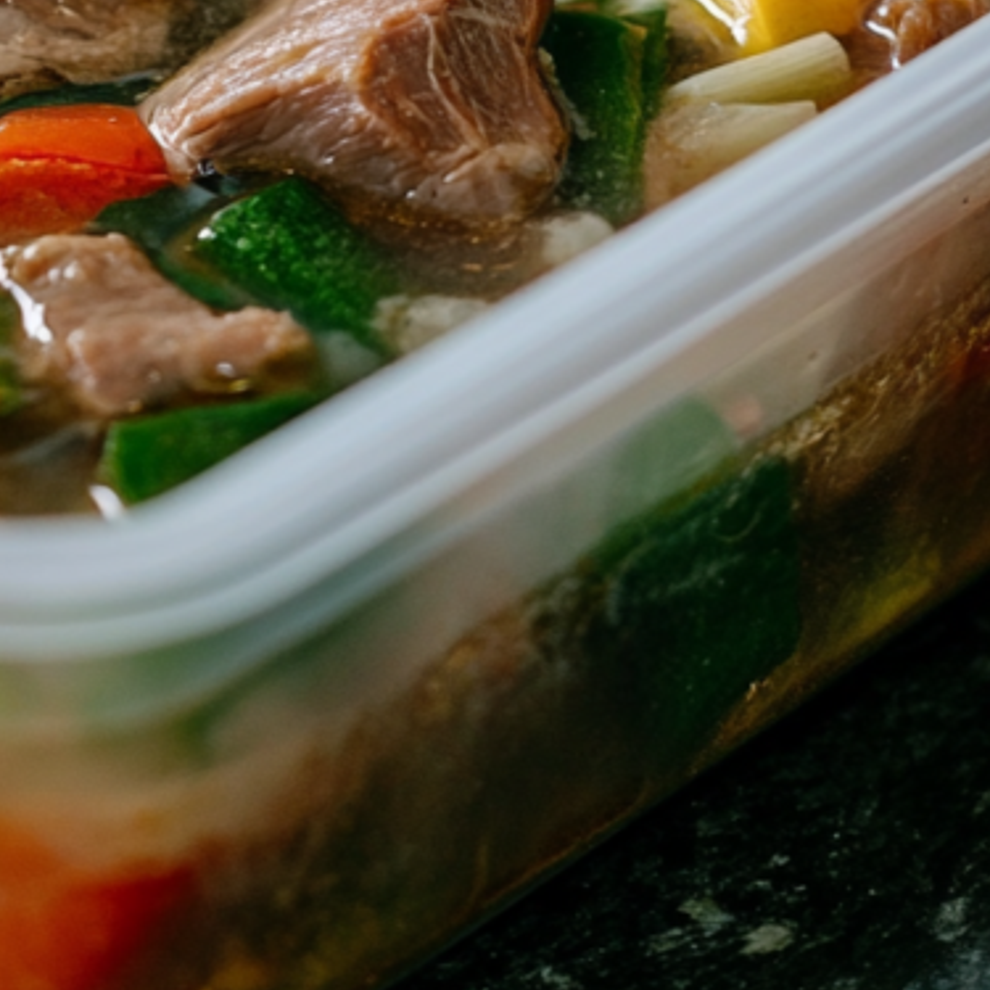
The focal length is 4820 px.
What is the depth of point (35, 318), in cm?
46.9
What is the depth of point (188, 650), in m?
0.410
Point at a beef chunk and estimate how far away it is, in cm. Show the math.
Location: (392, 83)
Edges: (149, 125), (537, 54)
Size in the image = sqrt((537 - 149)^2 + (125 - 54)^2) = 394 px
Real size ≈ 4.0 cm
Distance = focal length * real size / size in the image = 4820 * 4.0 / 394 = 48.9 cm
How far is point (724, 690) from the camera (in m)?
0.465
